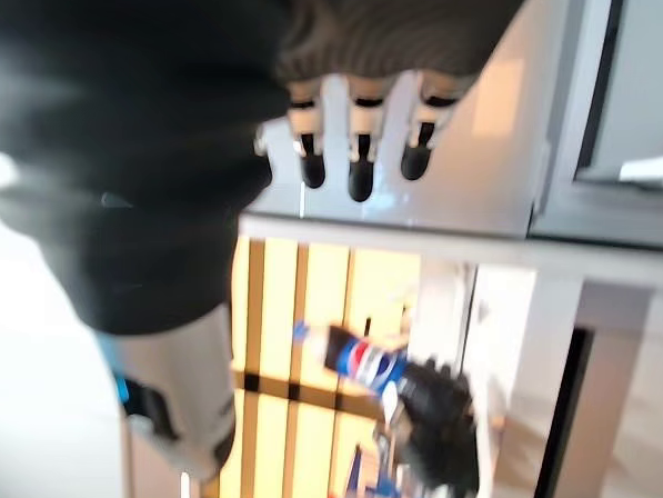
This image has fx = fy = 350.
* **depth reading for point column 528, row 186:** 34.8 cm
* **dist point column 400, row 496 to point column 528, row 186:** 70.8 cm
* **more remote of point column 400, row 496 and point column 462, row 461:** Point column 400, row 496
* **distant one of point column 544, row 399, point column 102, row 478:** Point column 102, row 478
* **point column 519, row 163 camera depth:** 34.7 cm
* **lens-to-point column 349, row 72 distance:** 7.9 cm
